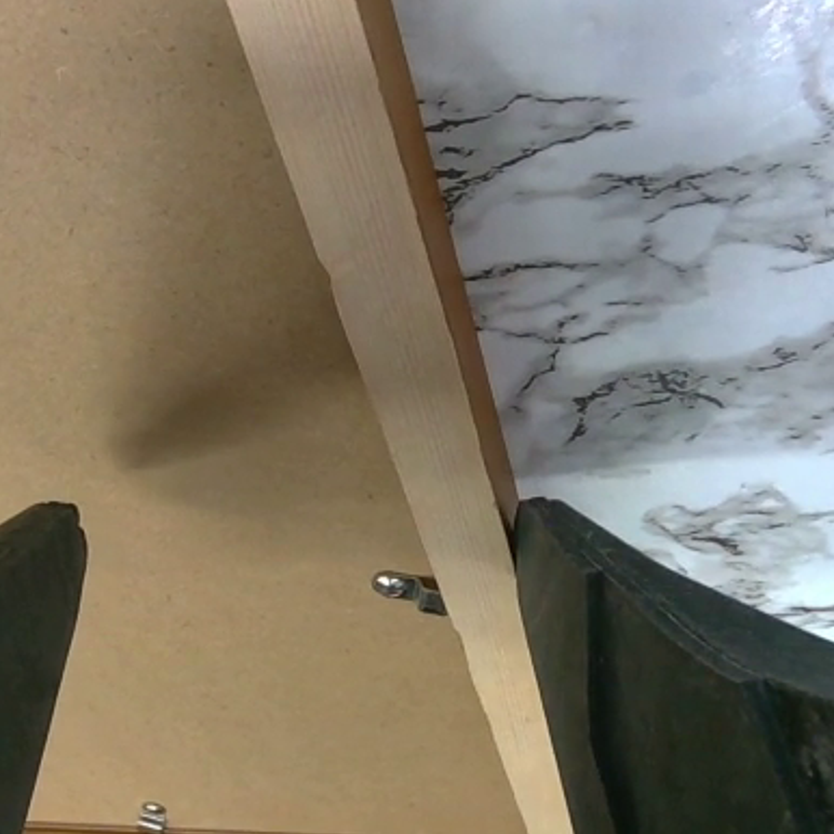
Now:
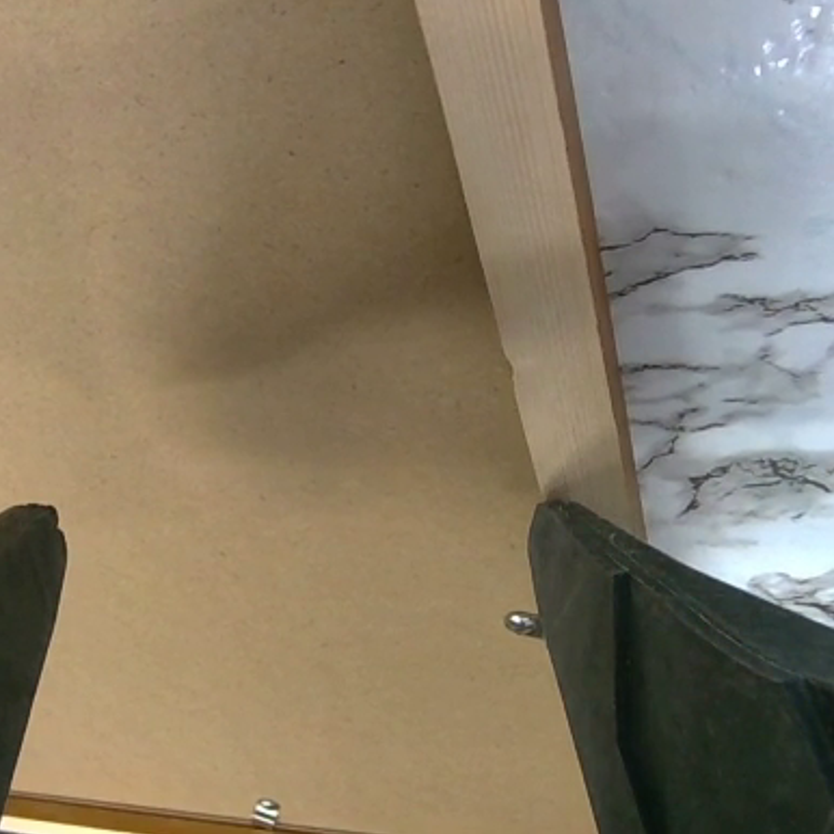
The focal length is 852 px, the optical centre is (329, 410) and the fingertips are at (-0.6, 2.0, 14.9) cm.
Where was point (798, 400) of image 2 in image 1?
[685, 300]
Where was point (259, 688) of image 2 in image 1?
[127, 671]
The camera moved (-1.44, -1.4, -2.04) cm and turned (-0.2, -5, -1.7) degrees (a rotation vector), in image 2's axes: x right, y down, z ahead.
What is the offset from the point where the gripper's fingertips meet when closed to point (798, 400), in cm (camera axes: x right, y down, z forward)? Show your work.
Match in image 1: (685, 300)
Lens distortion: small
With the camera's turn undone = (685, 300) rotated by (0.2, 5, 1.7) degrees = (779, 304)
Shift in y = 304 - 400 = -96 px
Pixels from centre = 304 - 410 = -106 px
Depth = (focal length · move down - pixels from centre · move ahead) / shift = (852 · (-1.4) - (-106) · (-2.04)) / (-96) = (-1192.8 - 216.24) / (-96) = -1409.04 / (-96) = 14.7 cm
Right of the camera = (x - centre x) · depth / focal length = (798 - 329) · 14.7 / 852 = 8.1 cm
Down from the camera = (y - centre y) · depth / focal length = (400 - 410) · 14.7 / 852 = -0.2 cm
Offset = (right, down, depth) - fingertips = (8.1, -0.2, 14.7) - (-0.6, 2.0, 14.9) = (8.7, -2.2, -0.2) cm
Is that point where the fingertips would close? no
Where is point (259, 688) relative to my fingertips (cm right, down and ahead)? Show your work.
Match in image 1: (127, 671)
Lens distortion: small
With the camera's turn undone = (127, 671) rotated by (0.2, 5, 1.7) degrees = (197, 658)
Shift in x = 197 - 259 = -62 px
Pixels from centre = 197 - 329 = -132 px
Depth = (focal length · move right - pixels from centre · move ahead) / shift = (852 · (-1.44) - (-132) · (-2.04)) / (-62) = (-1226.88 - 269.28) / (-62) = -1496.16 / (-62) = 24.1 cm
Right of the camera = (x - centre x) · depth / focal length = (259 - 329) · 24.1 / 852 = -2.0 cm
Down from the camera = (y - centre y) · depth / focal length = (688 - 410) · 24.1 / 852 = 7.9 cm
Offset = (right, down, depth) - fingertips = (-2.0, 7.9, 24.1) - (-0.6, 2.0, 14.9) = (-1.4, 5.9, 9.2) cm
Is that point where the fingertips would close? no
